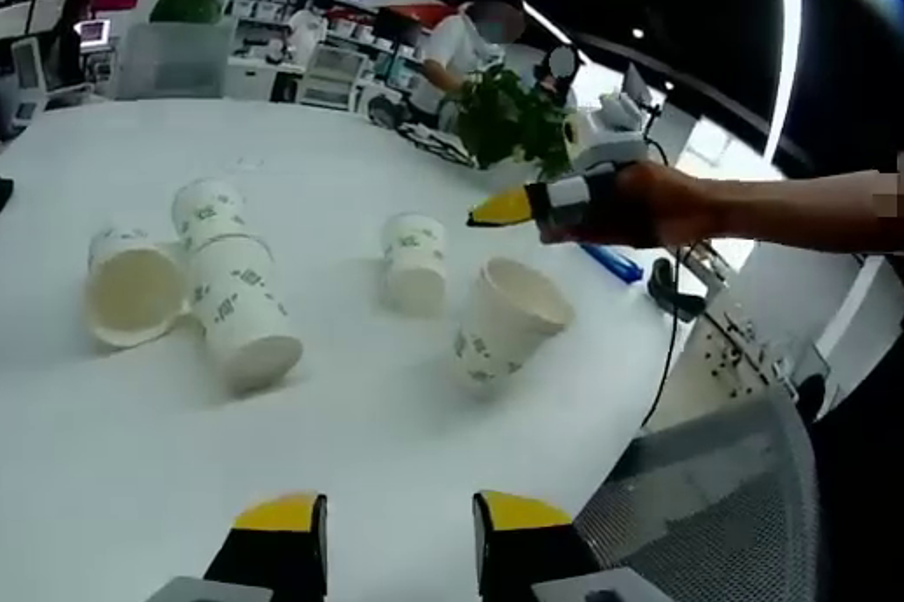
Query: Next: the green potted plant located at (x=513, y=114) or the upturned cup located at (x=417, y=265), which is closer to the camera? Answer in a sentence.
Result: Looking at the green potted plant located at (x=513, y=114) and the upturned cup located at (x=417, y=265), the camera sits closer to the upturned cup.
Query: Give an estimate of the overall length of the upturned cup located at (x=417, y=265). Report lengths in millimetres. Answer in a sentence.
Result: Along its longest axis, the upturned cup located at (x=417, y=265) measures 103 mm.
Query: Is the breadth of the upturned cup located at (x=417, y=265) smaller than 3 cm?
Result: No.
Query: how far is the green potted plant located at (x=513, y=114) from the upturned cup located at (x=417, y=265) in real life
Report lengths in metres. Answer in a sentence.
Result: The distance of the upturned cup located at (x=417, y=265) from the green potted plant located at (x=513, y=114) is about 0.572 m.
